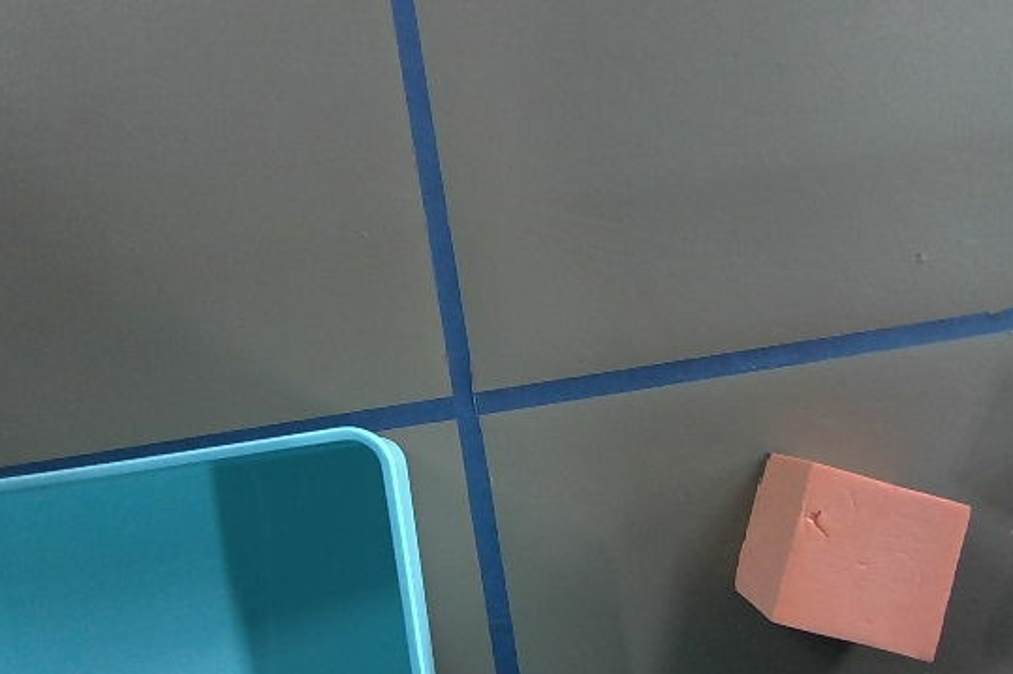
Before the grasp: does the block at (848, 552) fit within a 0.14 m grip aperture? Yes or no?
Yes.
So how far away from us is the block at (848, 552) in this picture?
0.321 m.
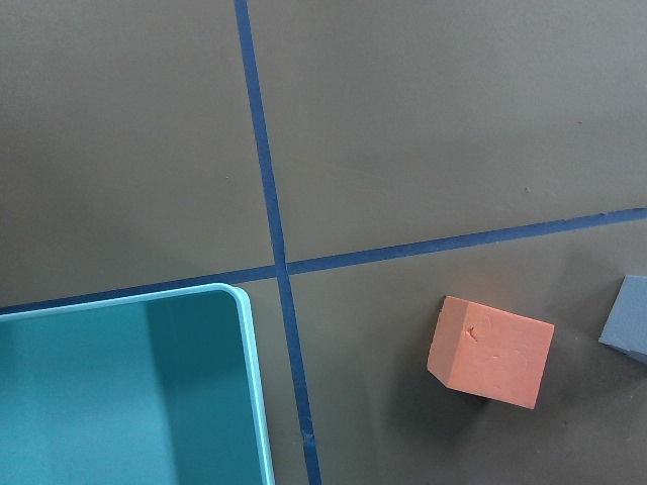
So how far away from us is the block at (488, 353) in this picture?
0.320 m.
